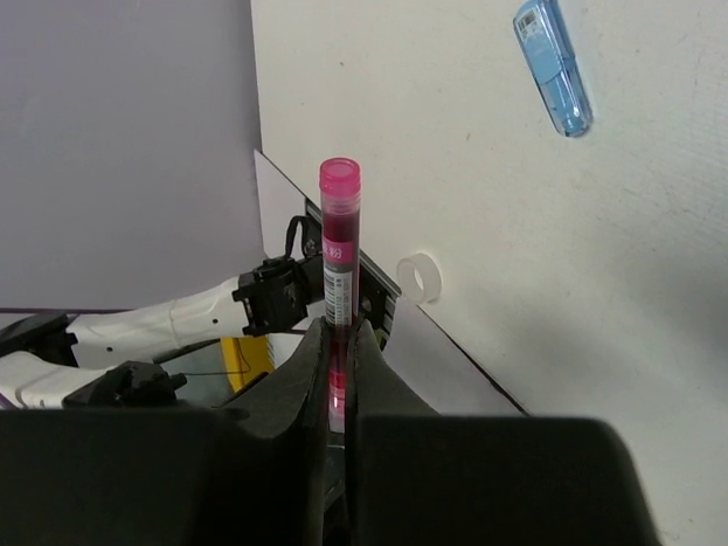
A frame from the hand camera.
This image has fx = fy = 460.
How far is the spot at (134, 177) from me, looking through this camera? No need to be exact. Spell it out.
Seventy-two centimetres.
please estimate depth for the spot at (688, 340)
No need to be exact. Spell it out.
Twenty-seven centimetres.
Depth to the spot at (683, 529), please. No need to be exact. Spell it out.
Thirty-one centimetres.
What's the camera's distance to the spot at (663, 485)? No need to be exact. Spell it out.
Thirty-one centimetres.
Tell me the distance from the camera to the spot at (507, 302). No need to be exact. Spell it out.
Thirty-nine centimetres.
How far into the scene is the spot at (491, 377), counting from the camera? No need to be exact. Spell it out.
Forty-four centimetres.
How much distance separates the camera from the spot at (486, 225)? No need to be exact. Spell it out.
Thirty-eight centimetres.
